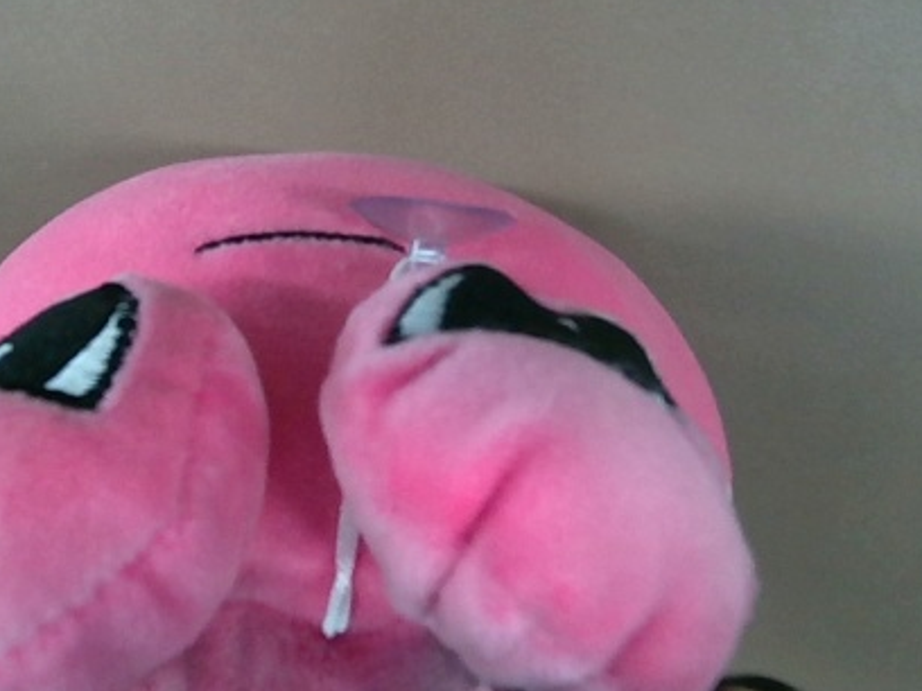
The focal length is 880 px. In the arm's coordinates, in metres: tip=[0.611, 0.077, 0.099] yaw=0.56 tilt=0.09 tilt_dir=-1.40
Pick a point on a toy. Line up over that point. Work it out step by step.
Toy: pixel (245, 493)
Where the gripper would land: (321, 583)
Offset right in the picture ≈ -0.004 m
Offset up in the picture ≈ 0.041 m
Picture right, in the arm's axes = (cos(yaw), sin(yaw)) = (cos(0.56), sin(0.56)) = (0.847, 0.531)
Picture up, in the arm's axes = (-sin(yaw), cos(yaw)) = (-0.531, 0.847)
Move = offset right × picture right + offset up × picture up = -0.004 × (0.847, 0.531) + 0.041 × (-0.531, 0.847) = (-0.025, 0.033) m
Goal = tip + move = (0.611, 0.077) + (-0.025, 0.033) = (0.586, 0.110) m
Length of the move = √((-0.025)² + 0.033²) = 0.041 m
Lined up to begin with (within 0.02 m)? 0.041 ≥ 0.02, so no
